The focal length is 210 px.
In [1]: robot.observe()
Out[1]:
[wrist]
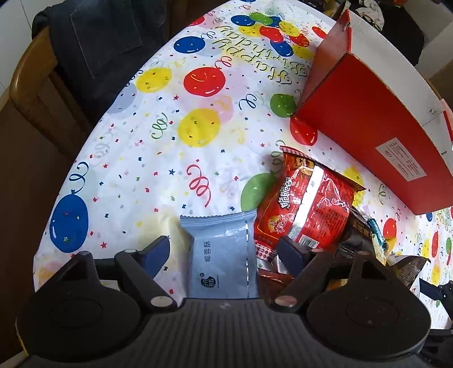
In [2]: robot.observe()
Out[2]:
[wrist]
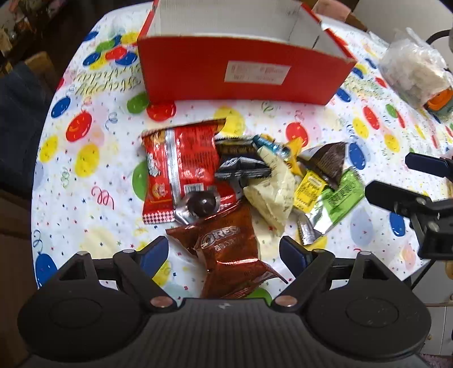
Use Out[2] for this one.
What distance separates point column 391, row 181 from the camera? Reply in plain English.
That's 281 millimetres.
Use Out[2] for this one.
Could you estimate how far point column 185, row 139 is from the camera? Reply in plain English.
Point column 185, row 139 sits about 217 millimetres away.
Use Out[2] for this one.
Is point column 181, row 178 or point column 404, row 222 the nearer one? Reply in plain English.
Point column 181, row 178.
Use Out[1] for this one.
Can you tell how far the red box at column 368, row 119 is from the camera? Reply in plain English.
About 176 millimetres from the camera.
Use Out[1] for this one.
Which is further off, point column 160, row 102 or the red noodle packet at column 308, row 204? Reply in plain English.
Probably point column 160, row 102.
